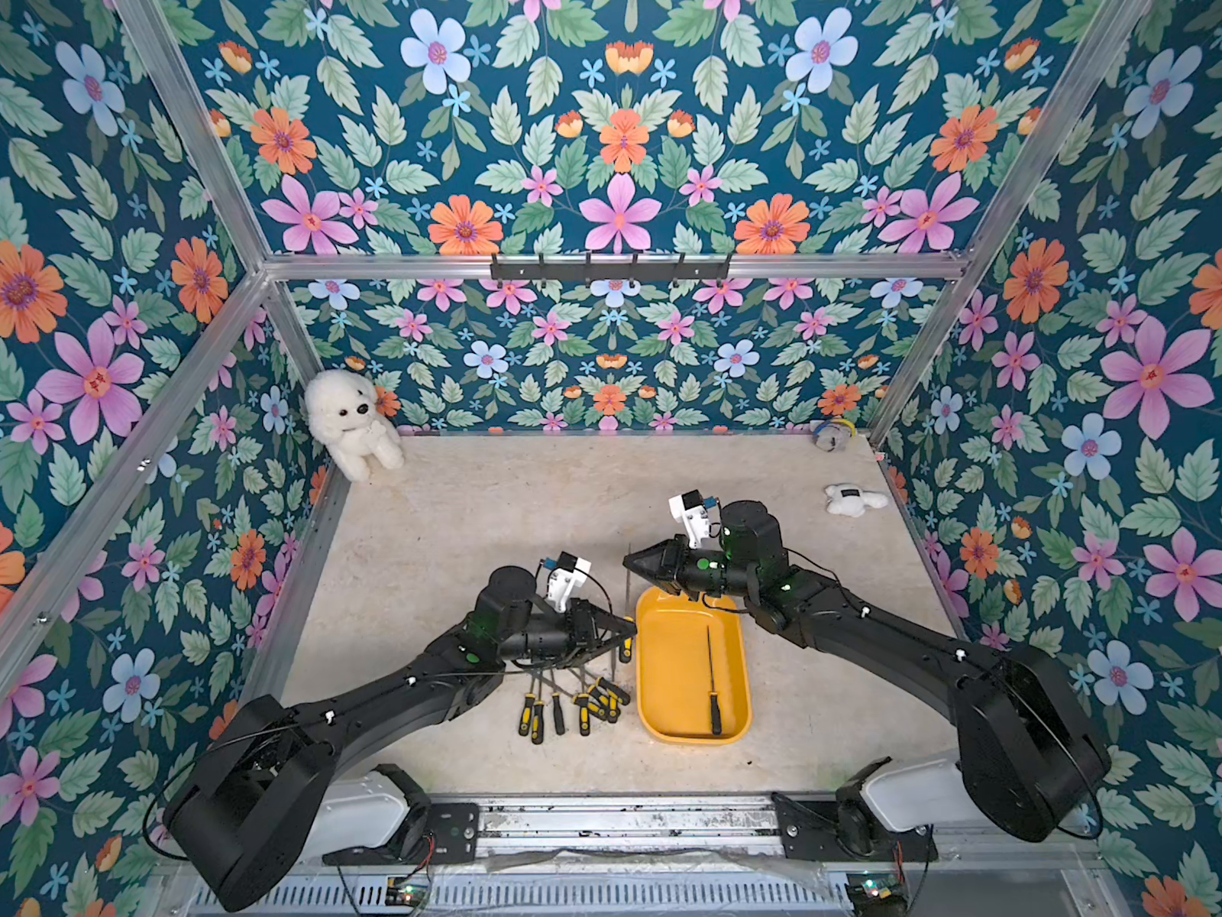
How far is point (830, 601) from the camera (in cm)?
60.8
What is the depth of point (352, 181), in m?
0.859
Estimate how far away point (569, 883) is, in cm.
72.1
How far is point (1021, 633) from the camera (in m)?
0.873
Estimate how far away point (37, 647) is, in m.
0.547
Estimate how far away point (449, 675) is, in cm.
59.9
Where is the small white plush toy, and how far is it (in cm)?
(841, 499), 108.3 cm
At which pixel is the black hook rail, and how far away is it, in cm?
(680, 271), 93.4 cm
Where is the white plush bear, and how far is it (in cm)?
(340, 406), 103.5 cm
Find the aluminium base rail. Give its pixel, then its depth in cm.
(719, 855), 73.8 cm
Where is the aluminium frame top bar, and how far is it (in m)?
(268, 268), 0.944 m
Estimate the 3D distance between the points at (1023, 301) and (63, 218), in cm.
127.5
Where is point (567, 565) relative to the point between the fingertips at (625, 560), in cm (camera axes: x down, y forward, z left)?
0.1, -4.6, 8.3
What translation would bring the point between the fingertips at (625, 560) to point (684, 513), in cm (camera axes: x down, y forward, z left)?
-6.9, -2.5, -8.2
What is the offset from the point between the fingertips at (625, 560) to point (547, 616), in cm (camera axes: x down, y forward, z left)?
4.5, -15.3, 10.3
